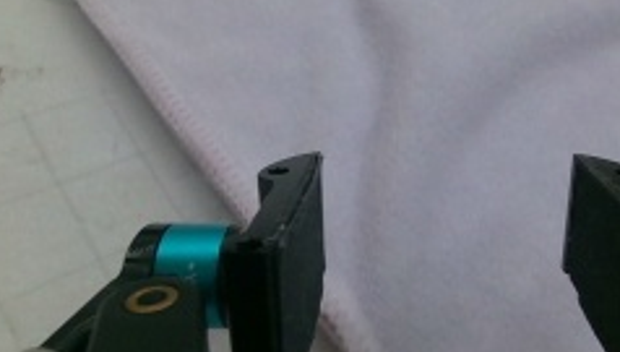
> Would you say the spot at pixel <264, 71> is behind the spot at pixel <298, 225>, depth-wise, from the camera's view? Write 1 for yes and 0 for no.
1
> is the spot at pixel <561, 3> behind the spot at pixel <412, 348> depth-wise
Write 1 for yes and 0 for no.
1
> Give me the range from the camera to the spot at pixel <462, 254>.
14.5 cm.
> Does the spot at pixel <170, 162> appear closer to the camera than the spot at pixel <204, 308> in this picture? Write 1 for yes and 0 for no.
0
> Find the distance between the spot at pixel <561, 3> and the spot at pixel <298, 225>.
20.5 cm.
